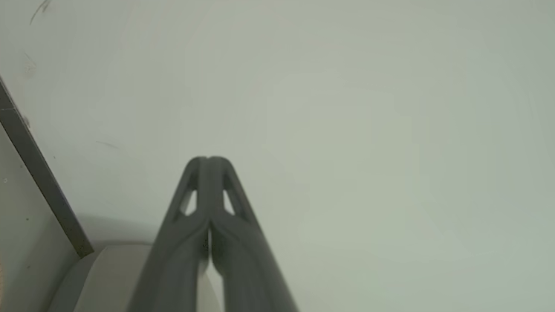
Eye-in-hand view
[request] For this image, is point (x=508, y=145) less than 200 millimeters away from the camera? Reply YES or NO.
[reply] NO
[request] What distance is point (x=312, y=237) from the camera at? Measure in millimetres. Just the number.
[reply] 584
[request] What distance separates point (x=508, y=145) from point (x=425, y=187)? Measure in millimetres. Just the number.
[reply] 106
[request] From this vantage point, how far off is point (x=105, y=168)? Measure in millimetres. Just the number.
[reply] 520
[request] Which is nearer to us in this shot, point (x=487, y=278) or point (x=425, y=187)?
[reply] point (x=425, y=187)
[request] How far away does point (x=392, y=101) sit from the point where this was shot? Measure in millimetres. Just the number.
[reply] 448
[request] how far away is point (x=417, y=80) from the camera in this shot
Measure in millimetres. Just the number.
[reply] 433
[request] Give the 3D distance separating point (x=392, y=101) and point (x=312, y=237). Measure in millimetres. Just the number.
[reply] 245
